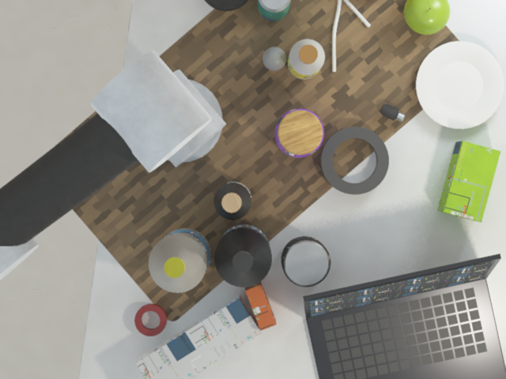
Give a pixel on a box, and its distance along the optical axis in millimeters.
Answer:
(469,181), 2120 millimeters

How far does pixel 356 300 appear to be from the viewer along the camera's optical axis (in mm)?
2107

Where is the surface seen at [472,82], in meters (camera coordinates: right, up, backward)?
(0.371, 0.181, -2.189)

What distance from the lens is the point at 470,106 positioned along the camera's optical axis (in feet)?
7.184

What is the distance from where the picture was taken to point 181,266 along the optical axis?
1.887 metres

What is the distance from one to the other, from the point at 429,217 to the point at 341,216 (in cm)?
15.0

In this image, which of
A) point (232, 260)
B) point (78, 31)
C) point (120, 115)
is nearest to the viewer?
point (120, 115)

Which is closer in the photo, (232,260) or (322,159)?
(232,260)

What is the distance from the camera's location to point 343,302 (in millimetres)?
2094

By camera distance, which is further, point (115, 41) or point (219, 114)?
point (115, 41)

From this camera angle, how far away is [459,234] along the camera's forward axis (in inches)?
86.52

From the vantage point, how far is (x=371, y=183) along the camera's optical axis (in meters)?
2.172

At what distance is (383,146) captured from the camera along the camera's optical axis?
2.171 metres

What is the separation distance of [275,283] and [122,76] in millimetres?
693

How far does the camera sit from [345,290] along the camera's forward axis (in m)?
2.003

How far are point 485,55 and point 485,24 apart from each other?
58 mm

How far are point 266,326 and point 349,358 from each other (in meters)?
0.168

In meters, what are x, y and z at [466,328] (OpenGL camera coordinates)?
(0.360, -0.235, -2.187)
